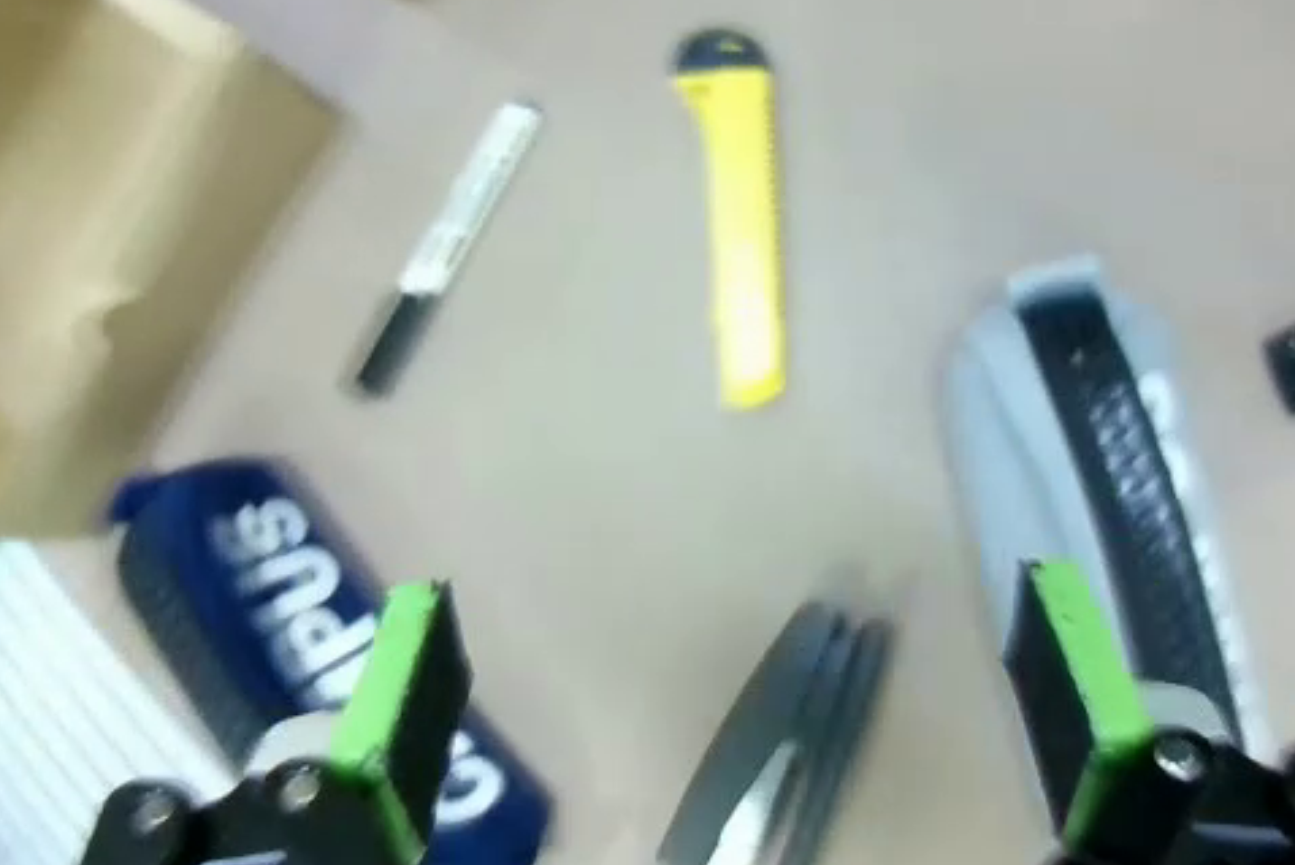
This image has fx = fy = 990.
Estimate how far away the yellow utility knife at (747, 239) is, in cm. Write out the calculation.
Physical size ≈ 14.3 cm
Opposite edges: (716, 32), (771, 399)
Apparent size = √((771 - 716)² + (399 - 32)²) = 371 px
Depth = focal length × physical size / apparent size = 990 × 14.3 / 371 = 38.2 cm
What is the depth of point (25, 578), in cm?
58.2
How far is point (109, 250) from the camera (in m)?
0.341
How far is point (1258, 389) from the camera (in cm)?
33.1
